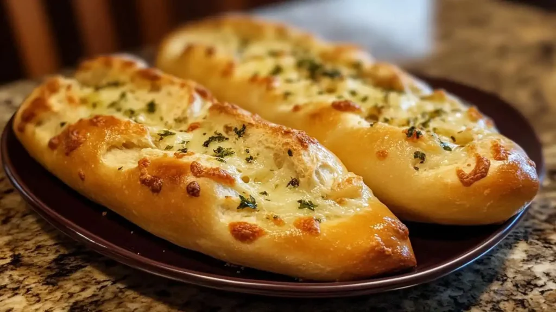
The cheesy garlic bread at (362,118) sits 38.5 cm from the camera.
